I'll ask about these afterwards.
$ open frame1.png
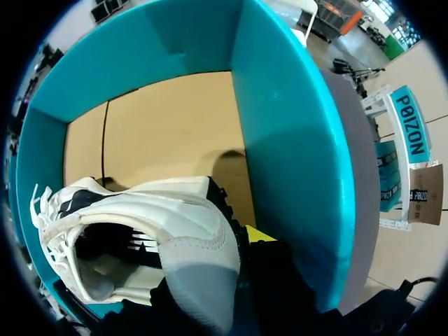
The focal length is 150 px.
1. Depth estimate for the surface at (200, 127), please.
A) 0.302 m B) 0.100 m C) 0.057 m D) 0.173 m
D)
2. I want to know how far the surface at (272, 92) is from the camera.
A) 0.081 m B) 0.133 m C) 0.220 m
A)
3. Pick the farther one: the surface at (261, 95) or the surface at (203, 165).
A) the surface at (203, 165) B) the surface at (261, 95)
A)
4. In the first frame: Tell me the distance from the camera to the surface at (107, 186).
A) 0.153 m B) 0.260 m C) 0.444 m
A)
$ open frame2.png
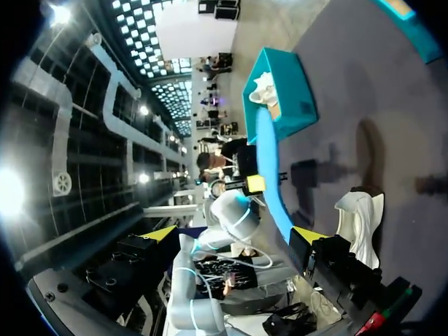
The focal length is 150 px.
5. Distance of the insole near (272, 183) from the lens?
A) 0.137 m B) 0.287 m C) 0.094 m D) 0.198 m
D)
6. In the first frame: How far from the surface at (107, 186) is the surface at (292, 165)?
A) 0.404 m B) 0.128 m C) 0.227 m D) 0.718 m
C)
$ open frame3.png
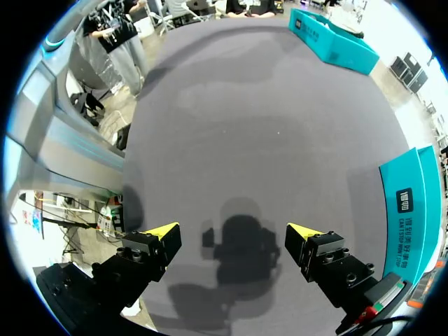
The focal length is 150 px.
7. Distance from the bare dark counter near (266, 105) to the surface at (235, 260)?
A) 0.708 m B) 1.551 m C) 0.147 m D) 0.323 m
D)
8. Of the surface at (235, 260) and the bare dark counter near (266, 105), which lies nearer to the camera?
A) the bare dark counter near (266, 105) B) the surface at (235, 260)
B)
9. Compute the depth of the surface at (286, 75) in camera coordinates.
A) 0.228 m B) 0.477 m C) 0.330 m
C)
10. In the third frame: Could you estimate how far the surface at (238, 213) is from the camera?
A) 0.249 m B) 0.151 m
A)
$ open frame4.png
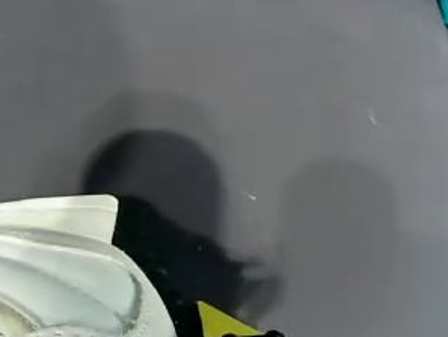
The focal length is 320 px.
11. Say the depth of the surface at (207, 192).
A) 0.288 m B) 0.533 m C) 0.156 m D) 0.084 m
C)
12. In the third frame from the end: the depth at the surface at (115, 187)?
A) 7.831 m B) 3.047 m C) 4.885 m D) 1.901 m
C)
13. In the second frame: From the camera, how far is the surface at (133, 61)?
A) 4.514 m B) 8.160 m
A)
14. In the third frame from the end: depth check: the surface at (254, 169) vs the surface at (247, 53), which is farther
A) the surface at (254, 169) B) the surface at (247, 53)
B)
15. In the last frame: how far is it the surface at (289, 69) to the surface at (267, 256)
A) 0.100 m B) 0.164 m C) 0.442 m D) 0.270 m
A)
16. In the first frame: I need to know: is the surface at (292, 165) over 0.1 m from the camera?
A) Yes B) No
B)
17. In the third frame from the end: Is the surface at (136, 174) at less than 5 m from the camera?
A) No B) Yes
A)
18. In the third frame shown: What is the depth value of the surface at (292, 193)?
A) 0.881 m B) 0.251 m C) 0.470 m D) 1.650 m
B)
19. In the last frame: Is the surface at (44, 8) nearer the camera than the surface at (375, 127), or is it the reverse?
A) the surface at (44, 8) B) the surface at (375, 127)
A)
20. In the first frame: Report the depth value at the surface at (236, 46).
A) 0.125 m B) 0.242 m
A)
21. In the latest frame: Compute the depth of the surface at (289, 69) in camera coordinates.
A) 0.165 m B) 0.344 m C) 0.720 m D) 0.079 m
A)
